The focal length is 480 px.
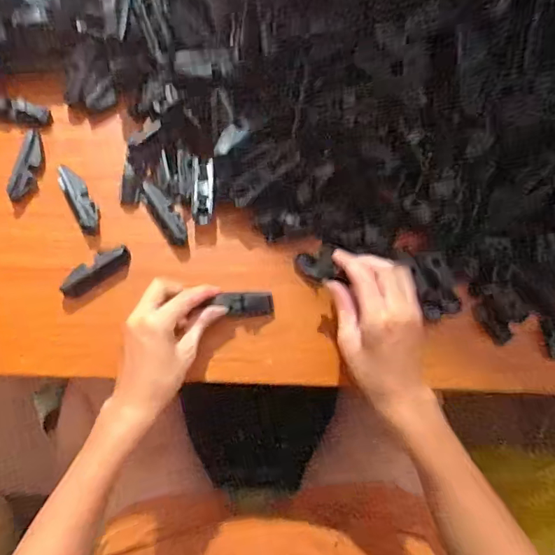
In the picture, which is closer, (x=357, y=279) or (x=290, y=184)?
(x=357, y=279)

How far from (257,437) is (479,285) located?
38.1 centimetres

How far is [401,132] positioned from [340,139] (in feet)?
0.17

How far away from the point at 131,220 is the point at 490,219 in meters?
0.34

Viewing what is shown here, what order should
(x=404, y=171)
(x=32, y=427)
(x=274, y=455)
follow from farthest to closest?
(x=32, y=427)
(x=274, y=455)
(x=404, y=171)

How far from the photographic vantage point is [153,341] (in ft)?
1.26

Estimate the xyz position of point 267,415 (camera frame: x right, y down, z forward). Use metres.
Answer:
(-0.018, 0.202, 0.690)

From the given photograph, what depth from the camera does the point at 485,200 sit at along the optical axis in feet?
1.49

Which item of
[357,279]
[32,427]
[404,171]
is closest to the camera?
[357,279]

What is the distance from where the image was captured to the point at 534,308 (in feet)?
1.53

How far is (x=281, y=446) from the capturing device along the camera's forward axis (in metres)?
0.68

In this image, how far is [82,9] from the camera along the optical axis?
45.6cm

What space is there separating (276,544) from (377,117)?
45.0 centimetres

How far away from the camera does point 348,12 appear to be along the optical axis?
0.43 meters

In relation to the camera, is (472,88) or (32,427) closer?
(472,88)

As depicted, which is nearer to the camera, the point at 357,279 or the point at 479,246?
the point at 357,279

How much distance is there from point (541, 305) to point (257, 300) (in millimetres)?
260

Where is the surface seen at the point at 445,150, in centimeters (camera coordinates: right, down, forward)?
(14.5, -11.1, 44.7)

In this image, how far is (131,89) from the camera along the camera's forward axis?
482 millimetres

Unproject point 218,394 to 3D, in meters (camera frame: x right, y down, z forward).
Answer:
(-0.090, 0.174, 0.698)

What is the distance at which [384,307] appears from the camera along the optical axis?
1.281ft

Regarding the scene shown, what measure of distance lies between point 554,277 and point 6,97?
55.7 centimetres

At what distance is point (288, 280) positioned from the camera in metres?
0.46
